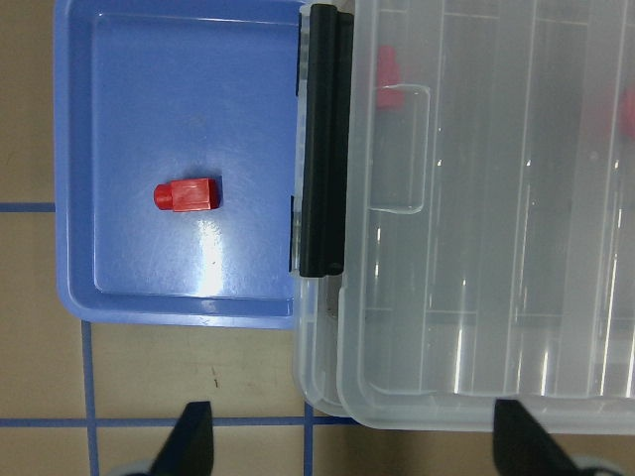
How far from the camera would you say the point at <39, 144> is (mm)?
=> 463 mm
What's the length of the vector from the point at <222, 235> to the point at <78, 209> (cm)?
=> 14.2 cm
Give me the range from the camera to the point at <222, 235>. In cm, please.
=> 47.8 cm
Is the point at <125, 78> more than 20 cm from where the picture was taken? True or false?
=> True
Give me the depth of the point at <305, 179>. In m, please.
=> 0.305 m
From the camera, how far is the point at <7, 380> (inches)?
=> 19.3 in
